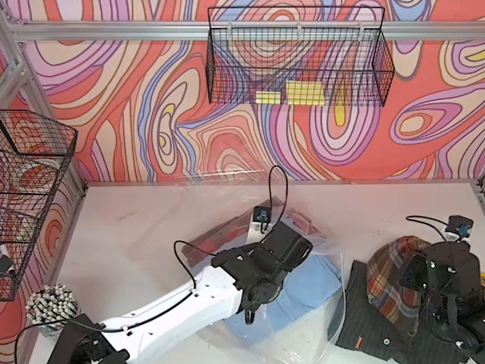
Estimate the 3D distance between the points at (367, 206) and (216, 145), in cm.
44.9
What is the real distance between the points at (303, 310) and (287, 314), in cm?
4.0
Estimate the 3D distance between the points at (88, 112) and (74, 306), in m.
0.533
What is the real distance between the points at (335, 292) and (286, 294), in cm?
11.3
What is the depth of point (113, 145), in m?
1.165
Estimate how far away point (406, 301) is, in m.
0.807
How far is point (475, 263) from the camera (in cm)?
58.7
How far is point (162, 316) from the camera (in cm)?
49.9
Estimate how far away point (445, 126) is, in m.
1.142
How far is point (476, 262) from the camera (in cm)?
58.6
